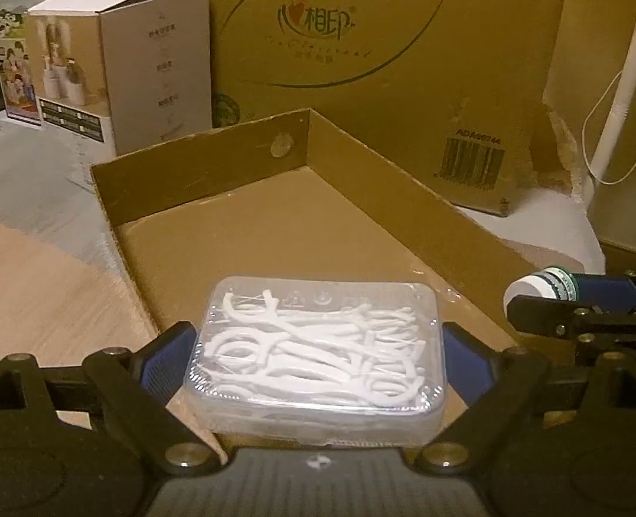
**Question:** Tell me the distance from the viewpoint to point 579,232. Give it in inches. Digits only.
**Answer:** 15.4

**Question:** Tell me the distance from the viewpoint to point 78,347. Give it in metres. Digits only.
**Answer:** 0.260

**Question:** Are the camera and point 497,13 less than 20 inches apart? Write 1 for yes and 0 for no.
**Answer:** 1

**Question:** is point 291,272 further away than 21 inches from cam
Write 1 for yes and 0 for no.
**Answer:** 0

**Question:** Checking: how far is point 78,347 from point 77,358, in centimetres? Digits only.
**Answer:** 1.0

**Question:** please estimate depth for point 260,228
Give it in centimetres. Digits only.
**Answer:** 36.2

